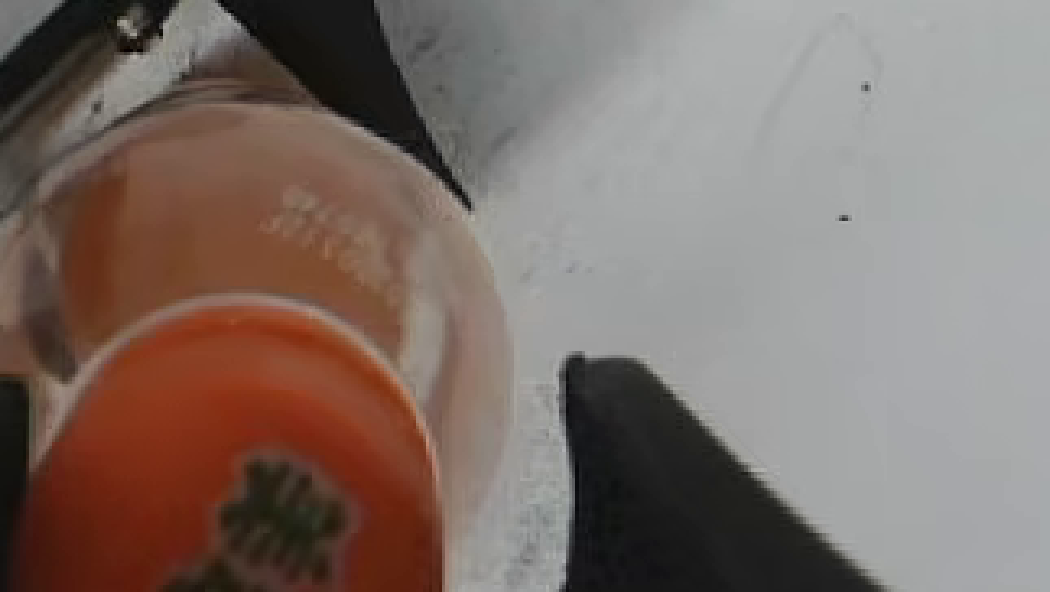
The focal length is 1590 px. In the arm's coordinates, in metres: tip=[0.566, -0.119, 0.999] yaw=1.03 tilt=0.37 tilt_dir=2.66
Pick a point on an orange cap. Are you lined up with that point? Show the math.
Orange cap: pixel (229, 538)
Where the gripper would land: (304, 495)
Gap right in the picture ≈ -0.005 m
Gap up in the picture ≈ 0.002 m
Picture right, in the arm's axes = (cos(yaw), sin(yaw)) = (cos(1.03), sin(1.03)) = (0.515, 0.857)
Picture up, in the arm's axes = (-sin(yaw), cos(yaw)) = (-0.857, 0.515)
Move = gap right × picture right + gap up × picture up = -0.005 × (0.515, 0.857) + 0.002 × (-0.857, 0.515) = (-0.004, -0.003) m
Goal = tip + move = (0.566, -0.119) + (-0.004, -0.003) = (0.562, -0.122) m
Length of the move = √((-0.004)² + (-0.003)²) = 0.005 m
Lined up (within 0.02 m)? 0.005 < 0.02, so yes
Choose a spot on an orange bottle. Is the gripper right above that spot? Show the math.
Orange bottle: pixel (242, 304)
Where the gripper would land: (304, 495)
Gap right in the picture ≈ -0.004 m
Gap up in the picture ≈ 0.016 m
Picture right, in the arm's axes = (cos(yaw), sin(yaw)) = (cos(1.03), sin(1.03)) = (0.515, 0.857)
Picture up, in the arm's axes = (-sin(yaw), cos(yaw)) = (-0.857, 0.515)
Move = gap right × picture right + gap up × picture up = -0.004 × (0.515, 0.857) + 0.016 × (-0.857, 0.515) = (-0.016, 0.005) m
Goal = tip + move = (0.566, -0.119) + (-0.016, 0.005) = (0.550, -0.114) m
Length of the move = √((-0.016)² + 0.005²) = 0.017 m
Lined up (within 0.02 m)? 0.017 < 0.02, so yes
